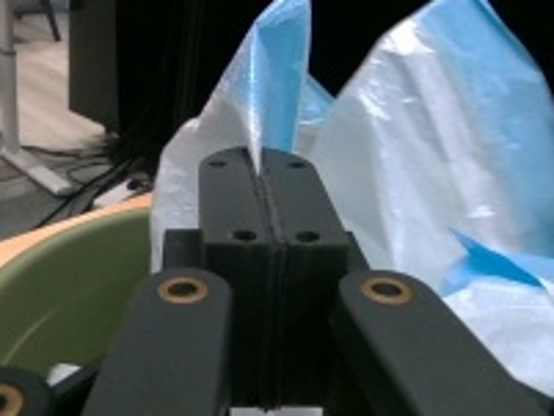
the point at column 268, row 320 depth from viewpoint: 89 millimeters
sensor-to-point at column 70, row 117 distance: 2534 millimeters
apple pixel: not found
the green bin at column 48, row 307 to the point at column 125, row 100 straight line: 1735 millimeters
